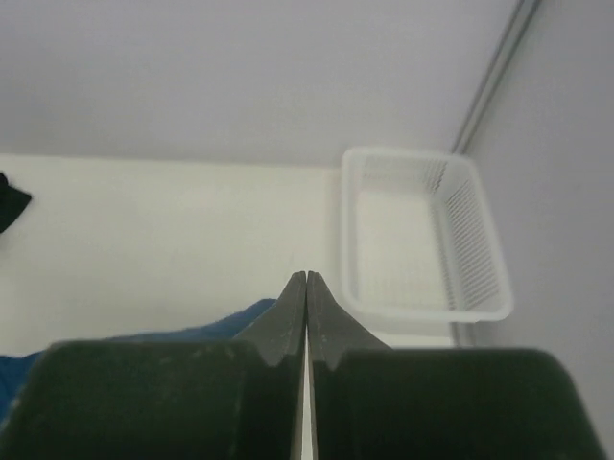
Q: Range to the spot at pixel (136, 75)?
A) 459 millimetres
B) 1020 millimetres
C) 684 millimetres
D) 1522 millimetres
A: C
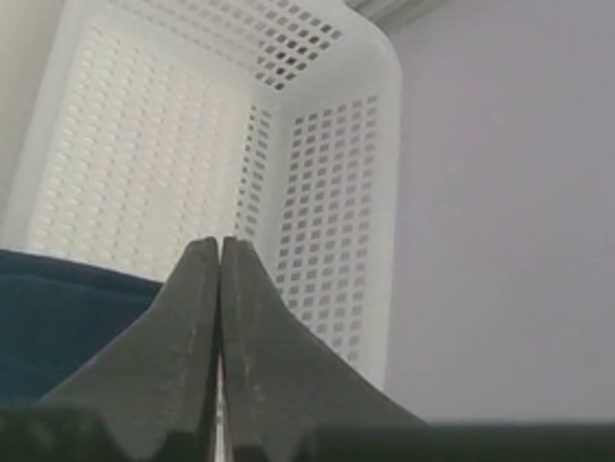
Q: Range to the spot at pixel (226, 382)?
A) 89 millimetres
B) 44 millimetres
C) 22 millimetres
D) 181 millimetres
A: A
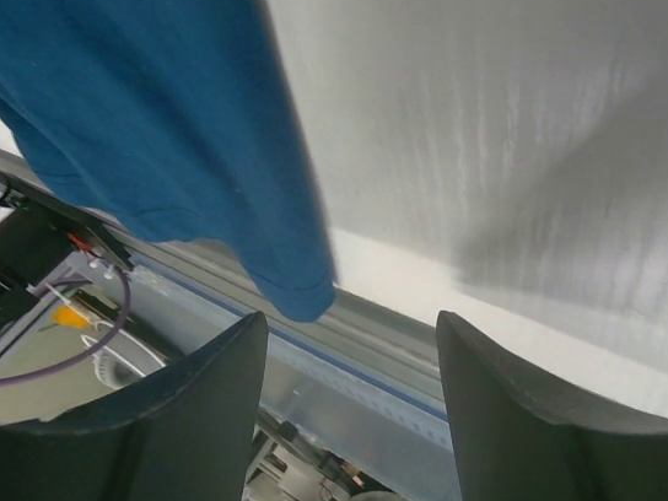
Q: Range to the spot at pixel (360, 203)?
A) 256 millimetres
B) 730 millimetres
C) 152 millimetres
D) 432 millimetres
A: C
